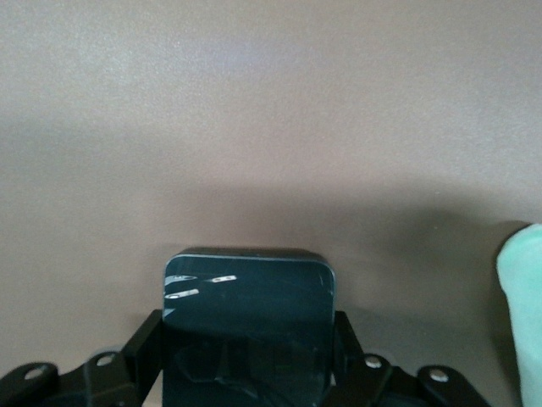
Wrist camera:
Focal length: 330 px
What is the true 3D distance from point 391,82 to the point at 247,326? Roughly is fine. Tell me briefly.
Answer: About 122 millimetres.
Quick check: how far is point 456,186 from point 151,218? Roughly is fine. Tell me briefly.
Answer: About 141 millimetres, straight-line.
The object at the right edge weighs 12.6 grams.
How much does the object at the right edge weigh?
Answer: 12.6 grams
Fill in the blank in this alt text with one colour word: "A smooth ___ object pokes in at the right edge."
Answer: Green
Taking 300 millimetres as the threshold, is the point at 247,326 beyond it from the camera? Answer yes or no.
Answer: no
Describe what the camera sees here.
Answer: A plain beige-grey surface fills most of the view, with soft shadows across it. At the bottom is a glossy dark panel with rounded corners, with black jointed gripper parts on either side. Part of a smooth mint-green object shows at the right edge.
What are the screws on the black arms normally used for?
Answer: They hold parts together.
